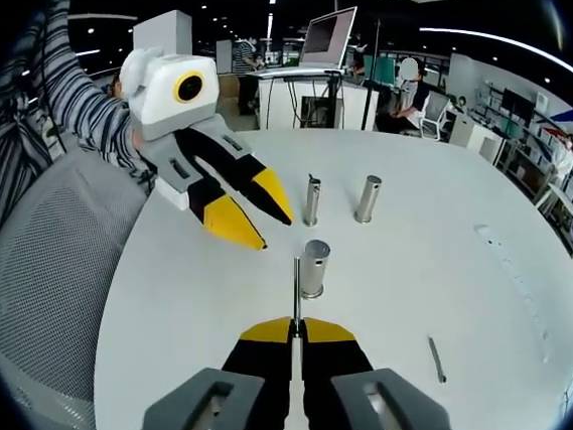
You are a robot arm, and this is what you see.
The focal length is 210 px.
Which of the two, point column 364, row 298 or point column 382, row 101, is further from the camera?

point column 382, row 101

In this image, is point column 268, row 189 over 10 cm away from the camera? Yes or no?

yes

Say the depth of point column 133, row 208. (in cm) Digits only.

28.8

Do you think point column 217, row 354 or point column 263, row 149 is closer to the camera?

point column 217, row 354

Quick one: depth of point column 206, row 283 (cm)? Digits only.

20.1

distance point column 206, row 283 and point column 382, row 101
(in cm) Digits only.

267.9

